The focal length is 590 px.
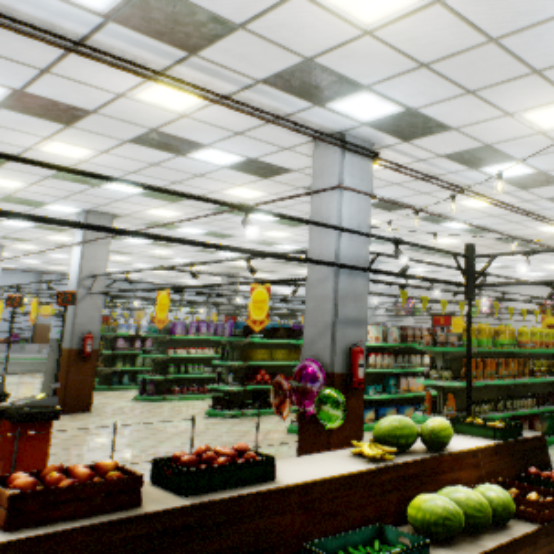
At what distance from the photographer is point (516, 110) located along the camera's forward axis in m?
6.97

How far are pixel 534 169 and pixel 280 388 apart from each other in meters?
5.55

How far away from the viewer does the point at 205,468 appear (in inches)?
169

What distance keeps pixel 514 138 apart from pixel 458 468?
481 cm

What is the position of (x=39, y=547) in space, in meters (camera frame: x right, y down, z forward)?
(-1.21, 1.42, 3.52)

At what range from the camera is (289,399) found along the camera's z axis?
8237mm

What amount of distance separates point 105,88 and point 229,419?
9.26m

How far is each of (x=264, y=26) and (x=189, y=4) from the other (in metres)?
0.71

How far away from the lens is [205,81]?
7132 millimetres

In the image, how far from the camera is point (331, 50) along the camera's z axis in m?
5.98

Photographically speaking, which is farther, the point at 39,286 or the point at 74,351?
the point at 39,286

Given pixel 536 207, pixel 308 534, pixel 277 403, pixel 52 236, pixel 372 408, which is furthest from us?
pixel 52 236

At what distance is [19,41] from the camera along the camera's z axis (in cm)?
662

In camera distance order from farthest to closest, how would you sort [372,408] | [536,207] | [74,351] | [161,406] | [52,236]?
[52,236], [161,406], [74,351], [372,408], [536,207]

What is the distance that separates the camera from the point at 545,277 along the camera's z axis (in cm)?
2446

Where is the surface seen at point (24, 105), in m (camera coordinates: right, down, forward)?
(-3.31, -2.38, 8.58)

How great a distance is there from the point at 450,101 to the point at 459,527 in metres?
4.86

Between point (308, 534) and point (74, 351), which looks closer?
point (308, 534)

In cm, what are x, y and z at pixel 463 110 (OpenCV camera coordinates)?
(244, -217, 716)

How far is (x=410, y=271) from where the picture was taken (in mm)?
25217

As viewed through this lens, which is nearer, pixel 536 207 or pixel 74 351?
pixel 536 207

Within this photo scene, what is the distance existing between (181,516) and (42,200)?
40.9 feet

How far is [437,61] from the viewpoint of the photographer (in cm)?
593
